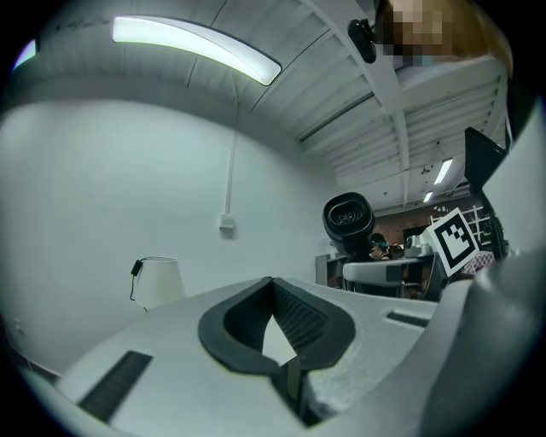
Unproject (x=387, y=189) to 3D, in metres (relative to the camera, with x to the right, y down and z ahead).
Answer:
(3.584, -0.878, 3.180)

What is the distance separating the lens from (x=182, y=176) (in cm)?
71.0

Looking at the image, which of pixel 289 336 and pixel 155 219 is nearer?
pixel 289 336

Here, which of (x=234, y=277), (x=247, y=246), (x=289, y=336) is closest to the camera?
(x=289, y=336)

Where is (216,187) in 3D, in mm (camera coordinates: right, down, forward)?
(-396, -209, 848)

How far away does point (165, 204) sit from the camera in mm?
627

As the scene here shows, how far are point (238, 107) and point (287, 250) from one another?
1559mm

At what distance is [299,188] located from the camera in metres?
1.463

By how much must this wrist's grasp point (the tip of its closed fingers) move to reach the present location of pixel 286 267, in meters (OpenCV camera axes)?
(0.112, 0.395, 0.985)

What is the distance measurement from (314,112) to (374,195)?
3.861 meters

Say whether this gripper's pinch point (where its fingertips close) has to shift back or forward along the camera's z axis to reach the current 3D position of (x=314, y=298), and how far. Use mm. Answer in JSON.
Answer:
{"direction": "back", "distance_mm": 39}

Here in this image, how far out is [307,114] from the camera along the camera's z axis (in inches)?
50.07

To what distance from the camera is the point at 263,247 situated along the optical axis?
0.991 m

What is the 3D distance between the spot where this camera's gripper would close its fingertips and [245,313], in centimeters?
4.7

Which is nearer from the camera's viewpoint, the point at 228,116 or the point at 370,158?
the point at 228,116

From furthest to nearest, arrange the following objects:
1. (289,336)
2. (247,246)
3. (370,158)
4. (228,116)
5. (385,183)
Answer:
1. (385,183)
2. (370,158)
3. (228,116)
4. (247,246)
5. (289,336)

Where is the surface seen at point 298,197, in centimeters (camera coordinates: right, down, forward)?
(28.3, -21.8, 140.6)

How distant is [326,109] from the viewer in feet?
3.852

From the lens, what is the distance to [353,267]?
0.478 ft

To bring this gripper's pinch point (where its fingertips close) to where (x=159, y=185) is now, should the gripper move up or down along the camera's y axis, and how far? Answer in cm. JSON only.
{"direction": "up", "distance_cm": 24.3}

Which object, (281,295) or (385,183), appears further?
(385,183)

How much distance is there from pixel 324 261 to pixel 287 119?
5.689 ft

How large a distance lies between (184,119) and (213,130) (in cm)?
25.8

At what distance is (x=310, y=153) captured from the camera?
1.705 metres

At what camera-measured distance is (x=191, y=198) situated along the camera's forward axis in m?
0.730

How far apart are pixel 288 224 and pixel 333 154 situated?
5.738 feet

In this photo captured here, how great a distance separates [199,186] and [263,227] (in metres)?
0.562
